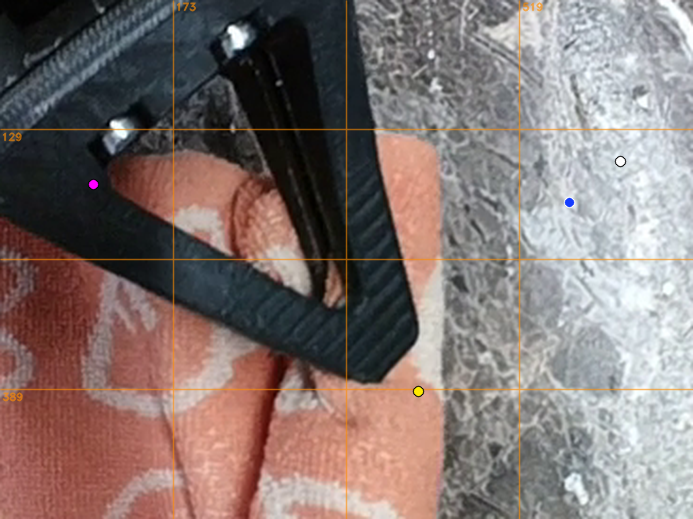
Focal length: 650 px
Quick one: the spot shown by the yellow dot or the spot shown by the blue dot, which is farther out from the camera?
spot shown by the blue dot
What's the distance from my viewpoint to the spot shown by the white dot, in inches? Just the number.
5.8
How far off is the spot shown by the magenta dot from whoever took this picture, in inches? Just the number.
3.0
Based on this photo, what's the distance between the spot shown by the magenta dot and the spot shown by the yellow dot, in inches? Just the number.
2.6
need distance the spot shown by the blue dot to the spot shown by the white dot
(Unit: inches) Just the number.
0.7
